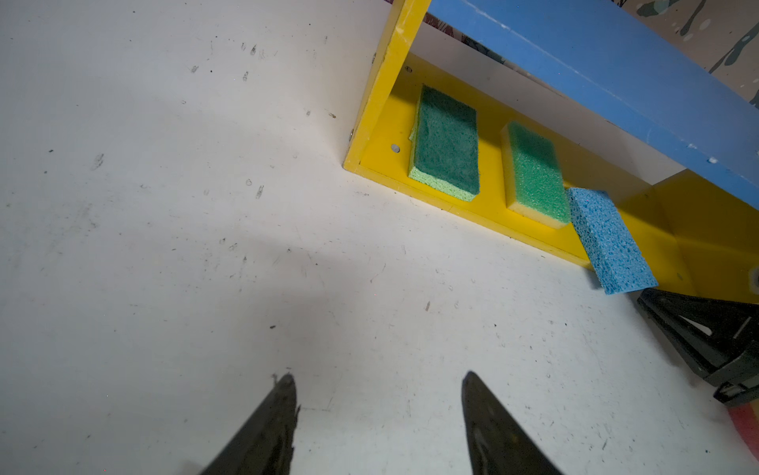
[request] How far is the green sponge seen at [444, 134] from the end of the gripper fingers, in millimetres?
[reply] 233 mm
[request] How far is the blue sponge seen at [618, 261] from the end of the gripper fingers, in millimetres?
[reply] 334 mm
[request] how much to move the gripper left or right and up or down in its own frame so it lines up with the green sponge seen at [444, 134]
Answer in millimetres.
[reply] right 67 mm, then up 49 mm
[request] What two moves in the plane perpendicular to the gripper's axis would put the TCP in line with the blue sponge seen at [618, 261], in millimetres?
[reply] right 267 mm, then down 73 mm
